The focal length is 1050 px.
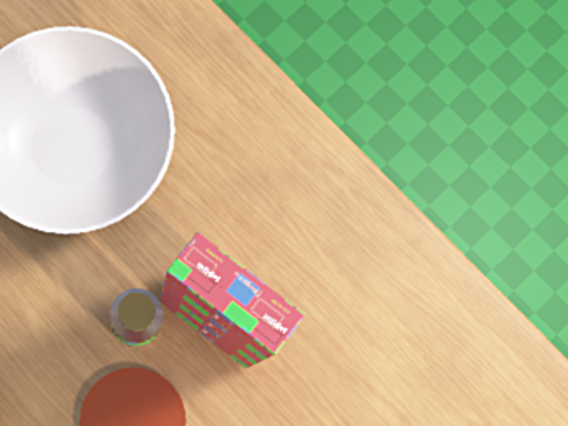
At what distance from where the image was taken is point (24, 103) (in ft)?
3.036

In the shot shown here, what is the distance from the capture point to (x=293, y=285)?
940 millimetres

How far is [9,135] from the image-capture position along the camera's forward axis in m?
0.918

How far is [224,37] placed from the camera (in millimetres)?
977

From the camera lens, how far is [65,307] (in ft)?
2.973

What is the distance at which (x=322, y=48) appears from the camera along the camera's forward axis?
1973mm

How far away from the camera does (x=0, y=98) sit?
90.9cm

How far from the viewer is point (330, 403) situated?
0.923m

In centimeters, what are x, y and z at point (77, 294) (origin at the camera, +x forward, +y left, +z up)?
(91.0, 18.2, -7.2)

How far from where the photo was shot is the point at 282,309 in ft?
2.447
